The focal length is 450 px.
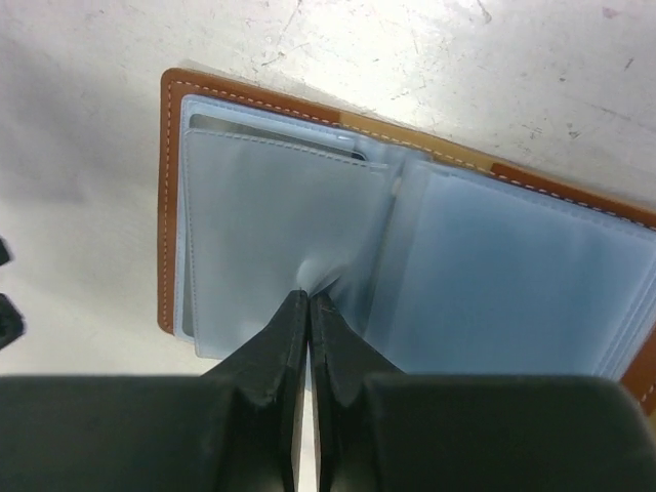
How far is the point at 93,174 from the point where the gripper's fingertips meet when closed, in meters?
0.099

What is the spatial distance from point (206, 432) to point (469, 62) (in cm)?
10.6

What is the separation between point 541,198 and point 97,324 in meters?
0.198

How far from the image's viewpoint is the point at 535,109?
0.108 m

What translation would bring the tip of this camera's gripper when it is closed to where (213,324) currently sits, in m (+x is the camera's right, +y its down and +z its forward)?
(-0.034, 0.010, 0.010)

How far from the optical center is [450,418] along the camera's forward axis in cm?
3.2

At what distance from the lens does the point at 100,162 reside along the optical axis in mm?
167

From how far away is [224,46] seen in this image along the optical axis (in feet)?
0.427

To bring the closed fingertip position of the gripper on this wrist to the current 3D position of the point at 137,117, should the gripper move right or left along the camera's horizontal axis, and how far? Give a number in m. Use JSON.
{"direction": "left", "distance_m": 0.059}

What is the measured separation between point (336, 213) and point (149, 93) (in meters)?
0.077

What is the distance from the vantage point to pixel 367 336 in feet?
0.452

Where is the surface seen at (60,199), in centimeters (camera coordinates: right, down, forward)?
(-11.3, -2.0, 18.4)

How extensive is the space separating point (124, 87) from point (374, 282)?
107 mm

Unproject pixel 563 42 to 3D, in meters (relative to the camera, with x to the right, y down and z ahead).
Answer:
(0.053, -0.046, 0.101)

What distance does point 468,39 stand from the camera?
0.107m

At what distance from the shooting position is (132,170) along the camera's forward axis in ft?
0.535

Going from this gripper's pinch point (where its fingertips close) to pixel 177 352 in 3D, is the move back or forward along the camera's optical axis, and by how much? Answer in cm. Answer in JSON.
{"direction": "forward", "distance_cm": 4.7}

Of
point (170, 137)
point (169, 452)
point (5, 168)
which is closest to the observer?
point (169, 452)

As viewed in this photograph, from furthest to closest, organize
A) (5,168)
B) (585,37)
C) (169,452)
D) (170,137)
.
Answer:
1. (5,168)
2. (170,137)
3. (585,37)
4. (169,452)

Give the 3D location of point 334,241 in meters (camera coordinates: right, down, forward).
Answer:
(0.002, -0.001, 0.132)

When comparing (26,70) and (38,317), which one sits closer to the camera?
(26,70)

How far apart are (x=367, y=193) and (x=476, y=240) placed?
0.103 feet

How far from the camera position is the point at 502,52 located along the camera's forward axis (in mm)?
106

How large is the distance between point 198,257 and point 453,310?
84mm

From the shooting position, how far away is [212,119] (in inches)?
5.24

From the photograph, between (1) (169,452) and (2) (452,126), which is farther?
(2) (452,126)

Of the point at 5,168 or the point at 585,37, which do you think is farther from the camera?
the point at 5,168
